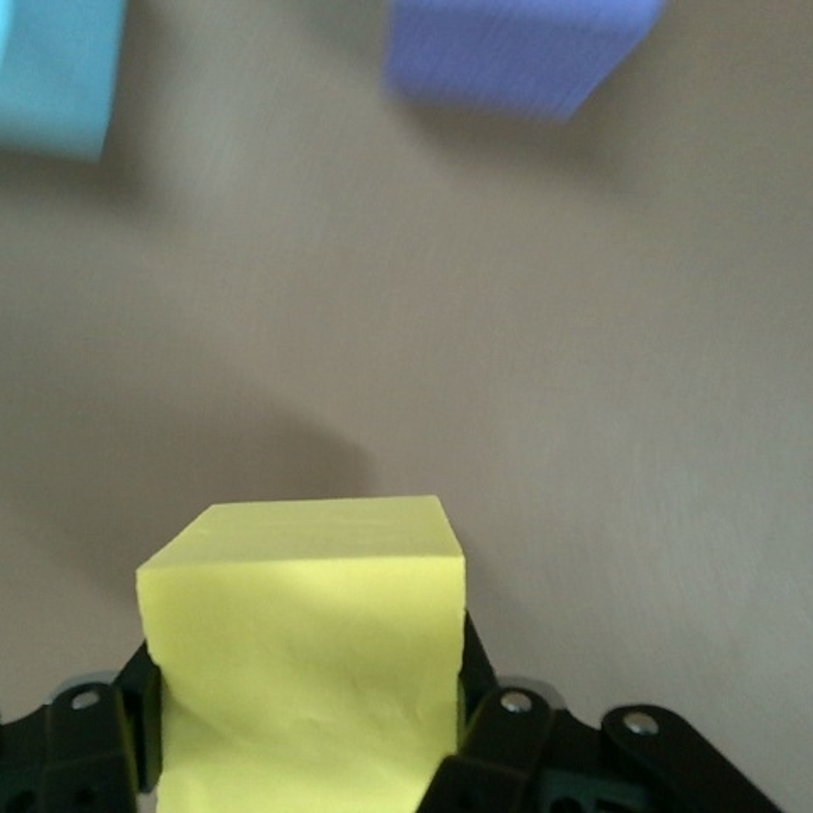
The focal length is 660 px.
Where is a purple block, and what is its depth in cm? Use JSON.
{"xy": [532, 58], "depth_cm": 16.8}
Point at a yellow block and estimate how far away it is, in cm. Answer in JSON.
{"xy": [304, 622], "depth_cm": 12.1}
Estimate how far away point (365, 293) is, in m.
0.209
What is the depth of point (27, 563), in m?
0.216
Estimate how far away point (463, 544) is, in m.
0.217
